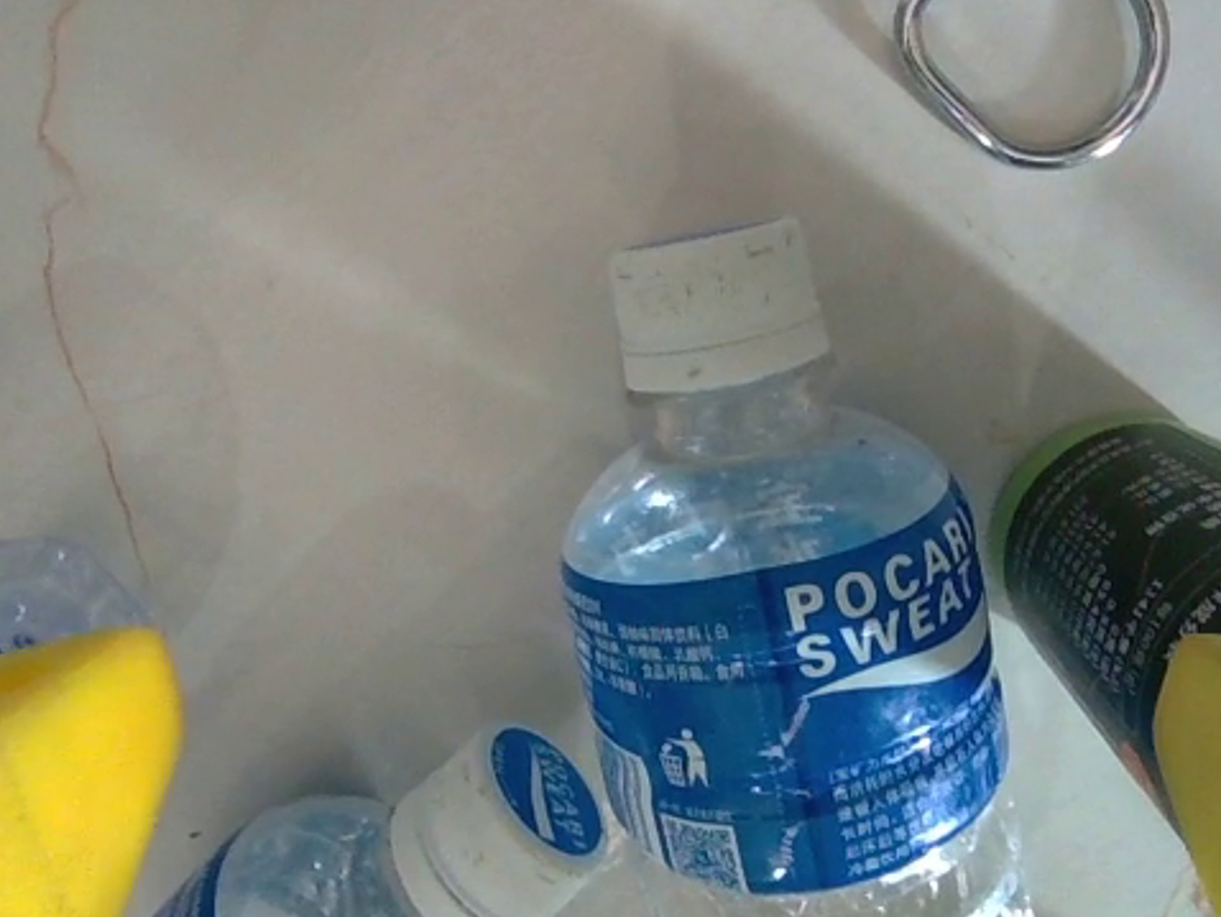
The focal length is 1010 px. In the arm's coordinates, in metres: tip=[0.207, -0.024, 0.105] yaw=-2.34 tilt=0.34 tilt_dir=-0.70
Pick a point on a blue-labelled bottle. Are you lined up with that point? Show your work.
Blue-labelled bottle: at (790, 675)
Spot straight below the gripper: (679, 533)
Offset right in the image ≈ 0.015 m
Offset up in the image ≈ -0.015 m
Image right, in the arm's axes = (cos(yaw), sin(yaw)) = (cos(-2.34), sin(-2.34)) = (-0.696, -0.718)
Image up, in the arm's axes = (-sin(yaw), cos(yaw)) = (0.718, -0.696)
Move = offset right × image right + offset up × image up = 0.015 × (-0.696, -0.718) + (-0.015) × (0.718, -0.696) = (-0.021, 0.000) m
Goal = tip + move = (0.207, -0.024) + (-0.021, 0.000) = (0.186, -0.024) m
Length of the move = √((-0.021)² + 0.000²) = 0.021 m
Lined up (within 0.02 m)? 0.021 ≥ 0.02, so no
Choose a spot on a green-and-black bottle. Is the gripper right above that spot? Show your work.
Green-and-black bottle: at (1160, 532)
Spot straight below the gripper: (679, 533)
Offset right in the image ≈ 0.067 m
Offset up in the image ≈ 0.000 m
Image right, in the arm's axes = (cos(yaw), sin(yaw)) = (cos(-2.34), sin(-2.34)) = (-0.696, -0.718)
Image up, in the arm's axes = (-sin(yaw), cos(yaw)) = (0.718, -0.696)
Move = offset right × image right + offset up × image up = 0.067 × (-0.696, -0.718) + 0.000 × (0.718, -0.696) = (-0.047, -0.048) m
Goal = tip + move = (0.207, -0.024) + (-0.047, -0.048) = (0.160, -0.072) m
Length of the move = √((-0.047)² + (-0.048)²) = 0.067 m
Lined up (within 0.02 m)? 0.067 ≥ 0.02, so no
